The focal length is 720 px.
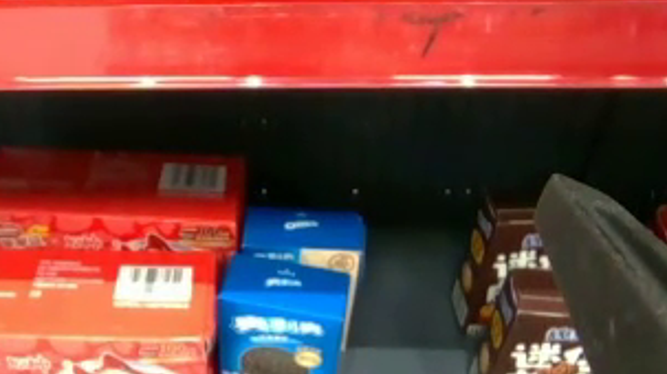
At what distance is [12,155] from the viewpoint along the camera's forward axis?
2.203ft

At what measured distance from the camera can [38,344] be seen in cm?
59.5

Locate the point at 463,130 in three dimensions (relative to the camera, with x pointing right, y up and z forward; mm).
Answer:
(131, 57, 782)

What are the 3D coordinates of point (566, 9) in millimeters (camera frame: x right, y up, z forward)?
(96, 74, 330)

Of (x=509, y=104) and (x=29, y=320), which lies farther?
(x=509, y=104)

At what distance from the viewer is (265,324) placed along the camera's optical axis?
651 millimetres

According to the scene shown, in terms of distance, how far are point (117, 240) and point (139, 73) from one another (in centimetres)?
36.7

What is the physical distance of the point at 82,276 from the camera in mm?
641

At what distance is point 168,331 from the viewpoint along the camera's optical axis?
0.602m

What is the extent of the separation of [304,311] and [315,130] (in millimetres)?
212

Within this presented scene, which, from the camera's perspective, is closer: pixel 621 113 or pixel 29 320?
pixel 29 320

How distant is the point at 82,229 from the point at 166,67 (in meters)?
0.372

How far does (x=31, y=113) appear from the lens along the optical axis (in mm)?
717

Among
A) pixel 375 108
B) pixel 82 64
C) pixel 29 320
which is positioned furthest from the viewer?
pixel 375 108

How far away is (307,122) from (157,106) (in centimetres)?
15.5

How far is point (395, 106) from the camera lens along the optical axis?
0.752m

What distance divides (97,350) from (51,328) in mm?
47

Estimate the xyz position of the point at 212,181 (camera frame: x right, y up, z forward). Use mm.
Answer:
(-113, 5, 674)

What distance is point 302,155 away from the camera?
787mm

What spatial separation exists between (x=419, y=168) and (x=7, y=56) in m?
0.552

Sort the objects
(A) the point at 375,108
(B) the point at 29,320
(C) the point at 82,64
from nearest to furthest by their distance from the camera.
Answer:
(C) the point at 82,64 < (B) the point at 29,320 < (A) the point at 375,108

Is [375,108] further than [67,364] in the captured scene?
Yes

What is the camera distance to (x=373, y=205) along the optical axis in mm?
844
